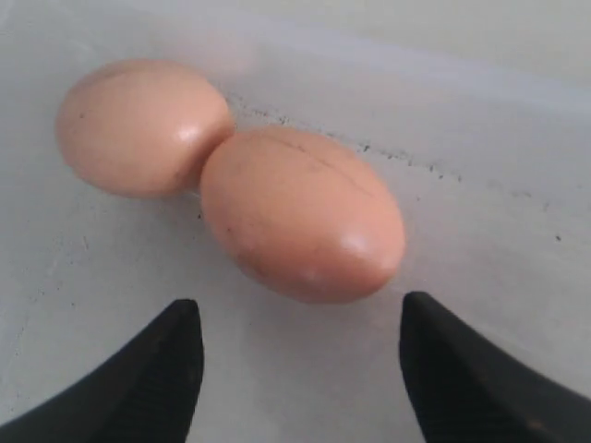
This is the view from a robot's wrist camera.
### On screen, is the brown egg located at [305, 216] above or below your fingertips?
above

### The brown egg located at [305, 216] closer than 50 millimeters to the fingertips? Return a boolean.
true

